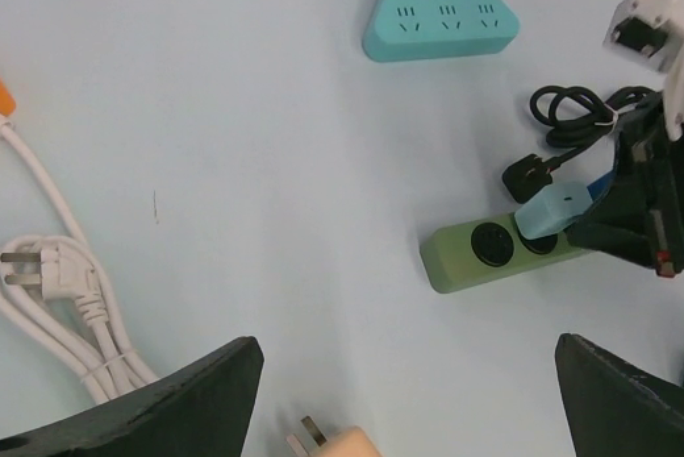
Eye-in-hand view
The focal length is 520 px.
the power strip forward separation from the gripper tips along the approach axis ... 7.0 in
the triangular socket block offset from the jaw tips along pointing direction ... 15.5 in
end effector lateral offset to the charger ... 4.3 in to the right
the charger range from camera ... 15.0 in
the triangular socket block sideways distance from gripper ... 1.1 in to the right
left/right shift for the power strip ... 1.1 in to the right
